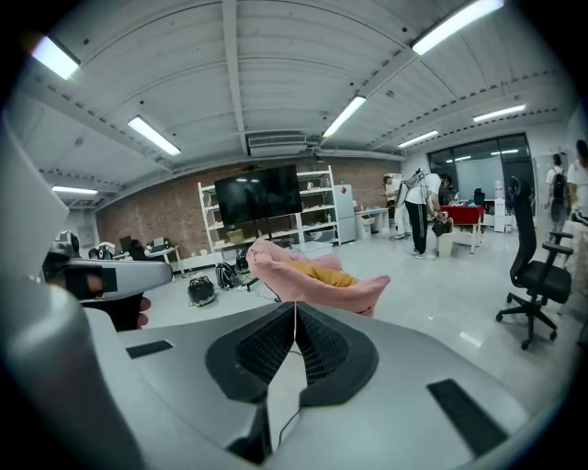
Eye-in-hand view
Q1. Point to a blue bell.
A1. I can't find the blue bell in this picture.

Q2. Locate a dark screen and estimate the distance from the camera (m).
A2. (262, 195), 1.9 m

